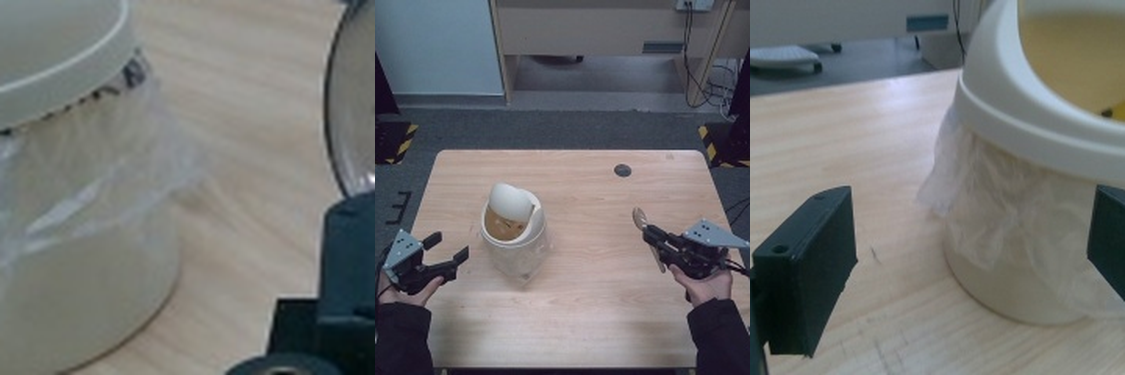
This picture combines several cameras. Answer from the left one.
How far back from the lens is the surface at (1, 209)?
Around 11.6 inches
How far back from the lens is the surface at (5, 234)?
Around 11.6 inches
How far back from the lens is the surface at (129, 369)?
Around 13.6 inches
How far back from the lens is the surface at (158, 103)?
Around 13.4 inches
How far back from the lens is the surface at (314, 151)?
Around 18.0 inches
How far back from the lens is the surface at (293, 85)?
Around 20.9 inches
